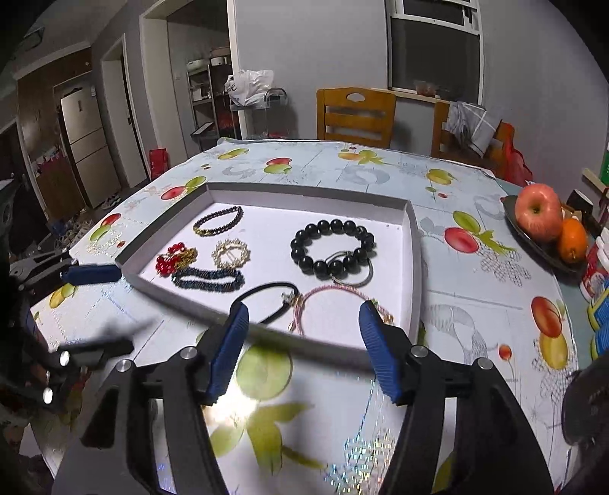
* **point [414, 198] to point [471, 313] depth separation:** 164 millimeters.
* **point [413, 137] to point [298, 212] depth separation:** 753 millimeters.
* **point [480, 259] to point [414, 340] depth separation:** 97 millimeters.
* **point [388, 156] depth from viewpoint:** 484 millimeters.
